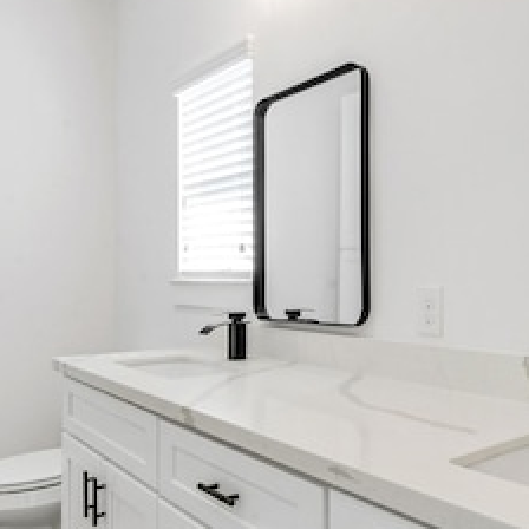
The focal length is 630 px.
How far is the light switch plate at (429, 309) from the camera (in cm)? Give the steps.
Endpoints: (430, 286), (431, 338)
Actual span: about 12.7 cm
Span in pixels = sqrt((431 - 430)^2 + (338 - 286)^2) = 52 px
Distance = focal length * actual span / span in pixels = 630 * 12.7 / 52 = 153.9 cm
